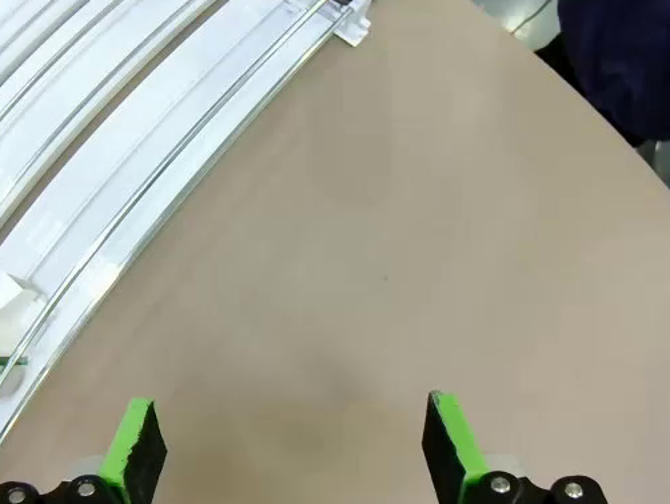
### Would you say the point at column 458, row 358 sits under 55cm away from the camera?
yes

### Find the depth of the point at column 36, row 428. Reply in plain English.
Around 20.9cm.

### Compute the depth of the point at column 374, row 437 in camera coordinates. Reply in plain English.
24.9cm, roughly.

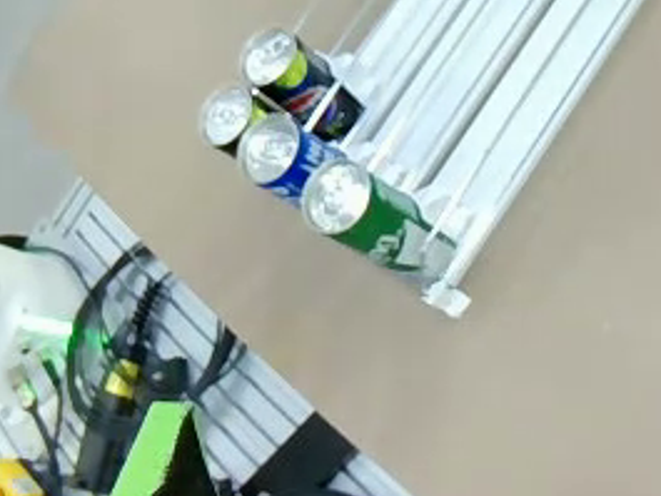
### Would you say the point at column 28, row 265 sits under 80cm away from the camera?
no

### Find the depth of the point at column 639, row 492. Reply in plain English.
Around 56.1cm.

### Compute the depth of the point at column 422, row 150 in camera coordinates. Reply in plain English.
72.3cm, roughly.

